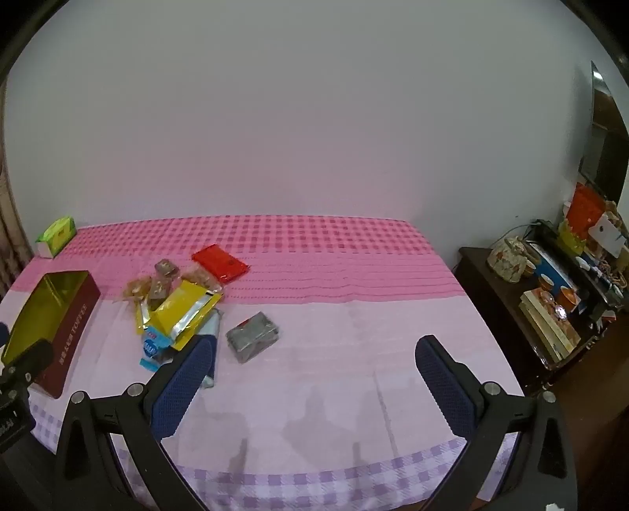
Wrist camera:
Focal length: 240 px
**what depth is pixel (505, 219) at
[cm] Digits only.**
65.0

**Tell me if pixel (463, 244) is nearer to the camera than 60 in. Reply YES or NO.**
YES.

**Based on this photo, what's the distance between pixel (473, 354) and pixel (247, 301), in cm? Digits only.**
36.4

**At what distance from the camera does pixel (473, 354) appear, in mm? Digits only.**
299

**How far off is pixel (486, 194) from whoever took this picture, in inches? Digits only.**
23.2

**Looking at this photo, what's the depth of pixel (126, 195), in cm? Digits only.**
48.7

